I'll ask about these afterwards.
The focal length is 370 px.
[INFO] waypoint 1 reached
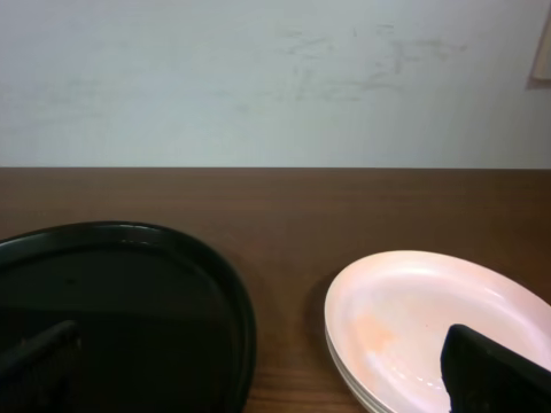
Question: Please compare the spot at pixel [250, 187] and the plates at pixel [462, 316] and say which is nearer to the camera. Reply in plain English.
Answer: Measured from the camera, the closer of the spot at pixel [250, 187] and the plates at pixel [462, 316] is the plates at pixel [462, 316].

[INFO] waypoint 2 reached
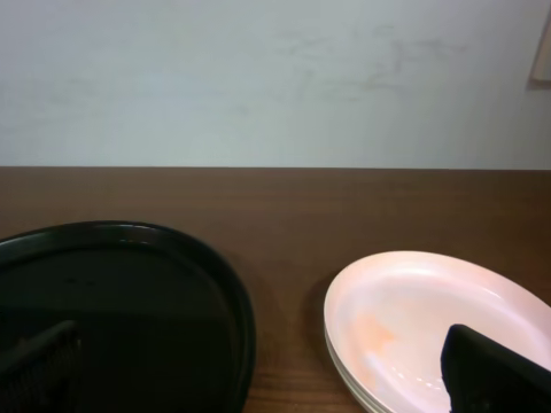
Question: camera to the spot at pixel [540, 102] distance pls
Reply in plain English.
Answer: The estimated depth of the spot at pixel [540, 102] from the camera is 606 millimetres.

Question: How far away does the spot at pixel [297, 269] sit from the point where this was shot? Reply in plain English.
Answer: The spot at pixel [297, 269] lies at roughly 397 millimetres from the camera.

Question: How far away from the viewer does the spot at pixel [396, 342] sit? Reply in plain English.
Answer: The spot at pixel [396, 342] has a depth from the camera of 299 millimetres.

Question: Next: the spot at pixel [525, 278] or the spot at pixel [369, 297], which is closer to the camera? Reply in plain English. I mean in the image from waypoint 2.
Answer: Comparing the spot at pixel [525, 278] with the spot at pixel [369, 297], the nearer to the camera is the spot at pixel [369, 297].

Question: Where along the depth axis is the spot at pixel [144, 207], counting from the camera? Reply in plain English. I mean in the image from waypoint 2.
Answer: Seen from the camera, the spot at pixel [144, 207] lies at a depth of 520 millimetres.

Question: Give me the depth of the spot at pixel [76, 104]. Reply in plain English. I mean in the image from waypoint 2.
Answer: The image puts the spot at pixel [76, 104] at a depth of 611 millimetres.

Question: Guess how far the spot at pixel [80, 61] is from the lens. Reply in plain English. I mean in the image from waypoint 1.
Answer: The spot at pixel [80, 61] has a depth from the camera of 579 millimetres.

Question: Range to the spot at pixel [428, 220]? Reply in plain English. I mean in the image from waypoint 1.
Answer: Relative to the camera, the spot at pixel [428, 220] sits at a depth of 485 millimetres.

